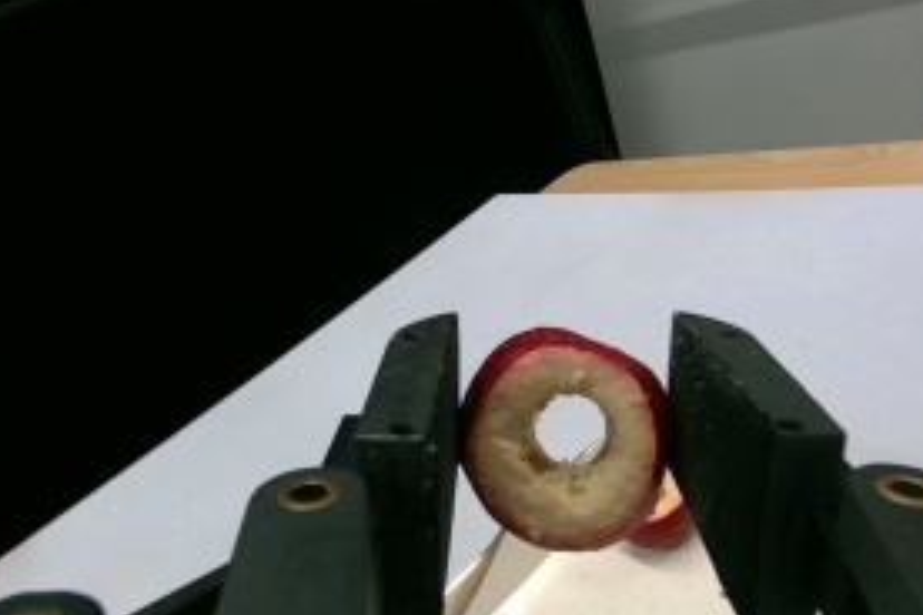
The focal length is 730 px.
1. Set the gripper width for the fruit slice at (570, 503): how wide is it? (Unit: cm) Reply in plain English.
Edge to edge, the fruit slice at (570, 503) spans 2.3 centimetres.
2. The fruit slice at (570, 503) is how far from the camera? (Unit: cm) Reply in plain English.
The camera is separated from the fruit slice at (570, 503) by 8.1 centimetres.
